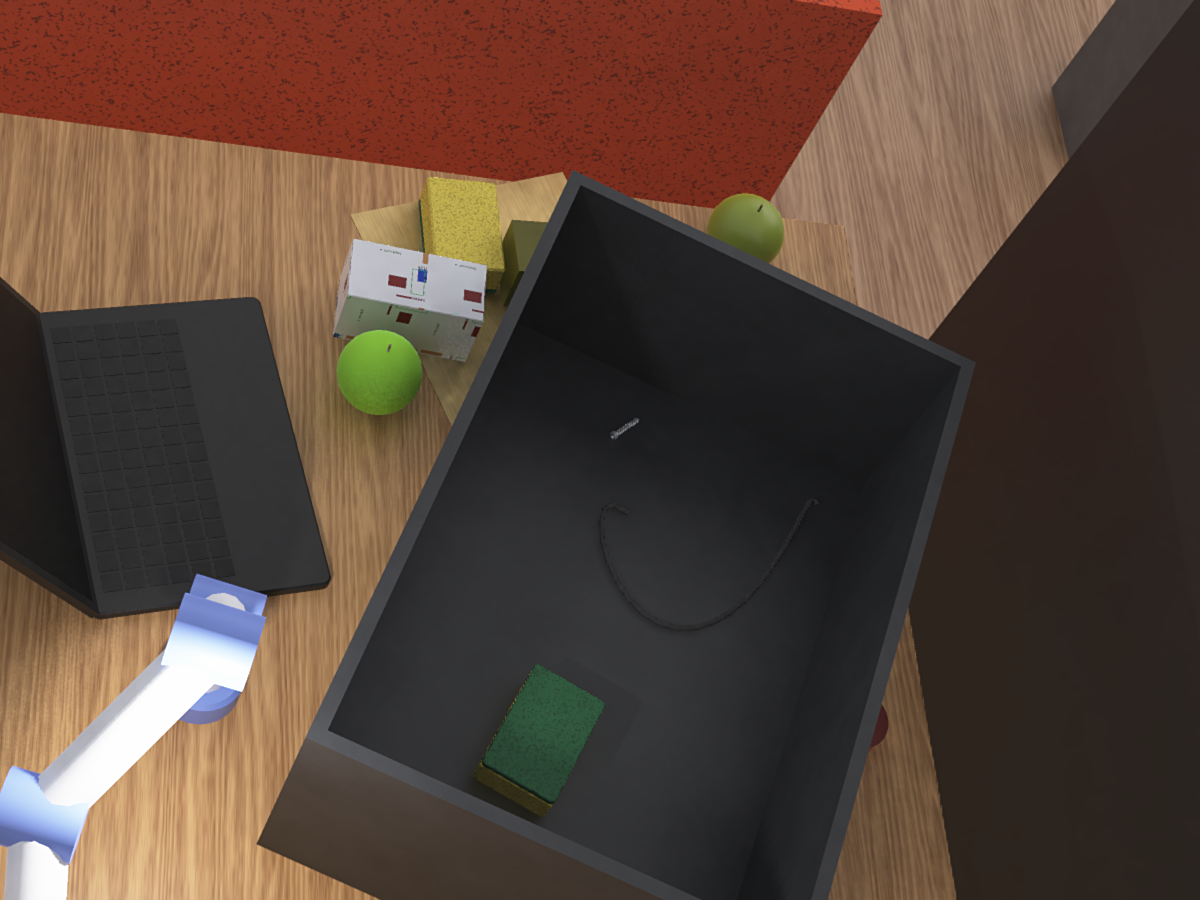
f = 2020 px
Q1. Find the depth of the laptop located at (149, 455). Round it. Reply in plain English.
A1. Around 6 feet.

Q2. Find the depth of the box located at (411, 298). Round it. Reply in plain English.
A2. Around 6 feet.

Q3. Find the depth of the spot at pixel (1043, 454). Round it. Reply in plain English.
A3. Around 7 feet.

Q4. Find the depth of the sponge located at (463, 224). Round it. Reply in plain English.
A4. Around 6 feet.

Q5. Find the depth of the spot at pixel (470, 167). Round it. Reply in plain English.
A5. Around 8 feet.

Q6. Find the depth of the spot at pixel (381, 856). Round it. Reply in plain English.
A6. Around 5 feet.

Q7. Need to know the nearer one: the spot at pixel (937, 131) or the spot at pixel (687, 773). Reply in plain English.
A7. The spot at pixel (687, 773) is closer to the camera.

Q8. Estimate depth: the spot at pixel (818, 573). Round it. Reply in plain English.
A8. The depth is 6 feet.

